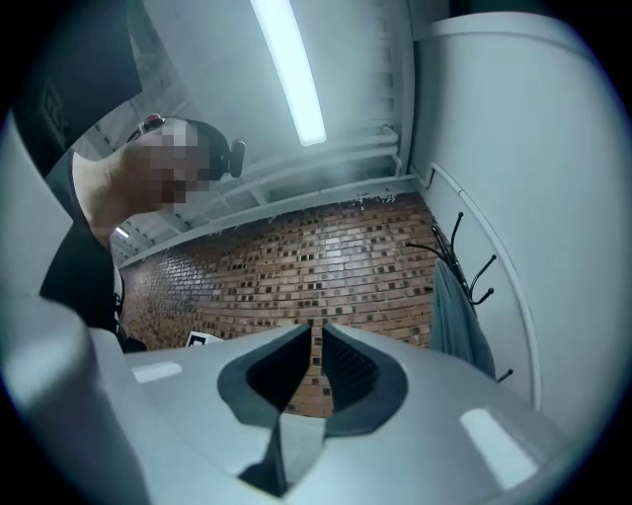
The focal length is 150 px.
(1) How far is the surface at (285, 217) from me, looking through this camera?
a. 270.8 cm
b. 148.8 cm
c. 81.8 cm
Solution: b
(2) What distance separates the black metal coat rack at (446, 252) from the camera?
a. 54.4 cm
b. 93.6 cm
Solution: a
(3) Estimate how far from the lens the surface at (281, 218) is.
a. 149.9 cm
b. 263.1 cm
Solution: a
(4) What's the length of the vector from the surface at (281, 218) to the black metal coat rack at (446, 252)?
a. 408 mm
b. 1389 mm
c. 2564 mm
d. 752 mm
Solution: b
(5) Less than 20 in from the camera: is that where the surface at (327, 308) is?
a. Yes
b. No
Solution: b
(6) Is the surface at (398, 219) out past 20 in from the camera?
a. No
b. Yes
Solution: b
